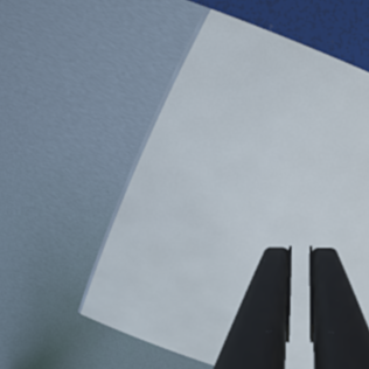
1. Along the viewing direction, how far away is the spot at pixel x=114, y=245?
22.9 cm or so.
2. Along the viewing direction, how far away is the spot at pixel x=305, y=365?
26.3 cm or so.
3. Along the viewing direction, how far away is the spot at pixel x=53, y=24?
96.5 cm or so.
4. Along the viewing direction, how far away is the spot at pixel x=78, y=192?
123.1 cm or so.
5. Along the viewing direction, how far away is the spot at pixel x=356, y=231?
19.4 cm or so.
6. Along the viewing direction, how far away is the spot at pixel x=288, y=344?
25.2 cm or so.
